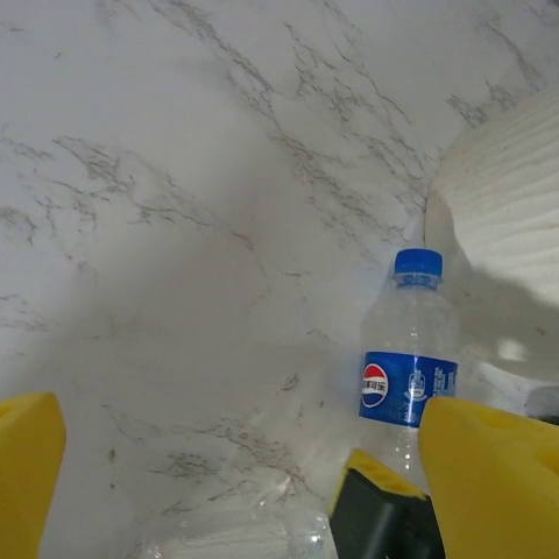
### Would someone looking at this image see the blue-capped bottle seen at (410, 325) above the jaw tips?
Yes.

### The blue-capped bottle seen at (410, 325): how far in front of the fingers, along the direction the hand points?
Approximately 16.7 cm.

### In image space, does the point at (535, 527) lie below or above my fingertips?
Below.

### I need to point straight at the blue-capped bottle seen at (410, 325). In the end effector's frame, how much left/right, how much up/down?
Right 10.5 cm; down 9.4 cm.

